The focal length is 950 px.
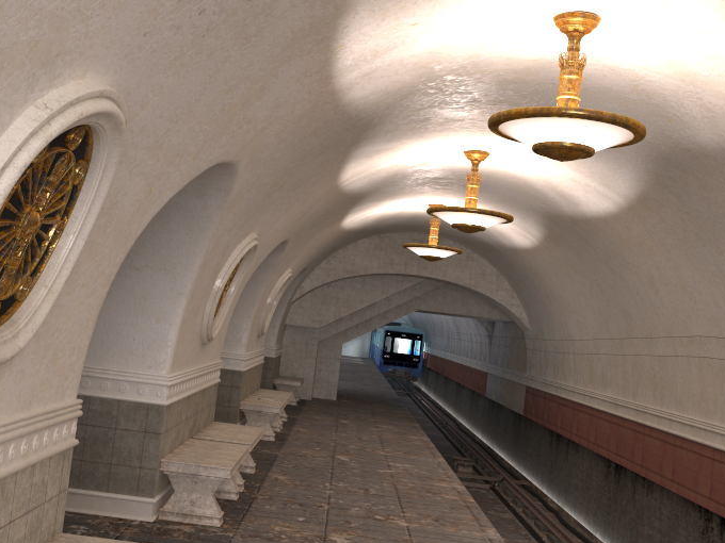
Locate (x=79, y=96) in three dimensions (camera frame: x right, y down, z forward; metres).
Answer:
(-1.01, -0.63, 3.33)

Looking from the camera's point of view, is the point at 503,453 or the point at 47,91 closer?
the point at 47,91

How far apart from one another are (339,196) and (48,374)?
7946 millimetres

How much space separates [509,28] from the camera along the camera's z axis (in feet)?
21.3

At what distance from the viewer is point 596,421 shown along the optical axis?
1533 centimetres

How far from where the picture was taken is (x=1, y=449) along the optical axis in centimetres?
407

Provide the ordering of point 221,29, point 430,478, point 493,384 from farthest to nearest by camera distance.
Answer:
point 493,384
point 430,478
point 221,29

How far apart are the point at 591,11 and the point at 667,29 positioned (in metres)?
0.52

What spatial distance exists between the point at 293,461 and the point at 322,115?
611 cm

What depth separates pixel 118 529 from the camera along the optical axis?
7430 millimetres

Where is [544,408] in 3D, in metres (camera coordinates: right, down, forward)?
(3.65, 2.76, 19.26)

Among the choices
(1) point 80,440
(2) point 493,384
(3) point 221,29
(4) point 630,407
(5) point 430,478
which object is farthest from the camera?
(2) point 493,384

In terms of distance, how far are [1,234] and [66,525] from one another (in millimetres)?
4560

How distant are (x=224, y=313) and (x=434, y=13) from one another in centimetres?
501

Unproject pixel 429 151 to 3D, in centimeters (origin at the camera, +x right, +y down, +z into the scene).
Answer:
(77, -140, 1103)

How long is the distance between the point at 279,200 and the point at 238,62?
15.2ft

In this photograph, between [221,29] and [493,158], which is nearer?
[221,29]

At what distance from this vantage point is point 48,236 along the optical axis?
3.92 metres

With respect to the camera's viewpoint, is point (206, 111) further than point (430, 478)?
No

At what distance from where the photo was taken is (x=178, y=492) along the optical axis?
26.4 feet

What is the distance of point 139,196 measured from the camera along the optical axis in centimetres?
503

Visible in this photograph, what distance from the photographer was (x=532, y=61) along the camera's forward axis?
24.0ft

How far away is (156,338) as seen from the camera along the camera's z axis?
7938 mm
